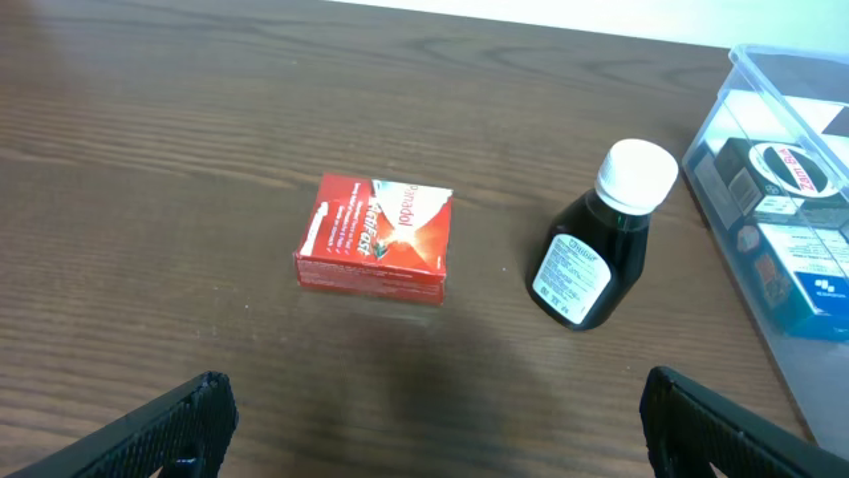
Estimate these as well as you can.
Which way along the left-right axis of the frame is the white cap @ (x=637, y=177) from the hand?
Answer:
Right
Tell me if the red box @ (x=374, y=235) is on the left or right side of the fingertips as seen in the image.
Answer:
Left
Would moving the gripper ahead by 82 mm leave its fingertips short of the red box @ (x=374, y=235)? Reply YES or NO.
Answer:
YES
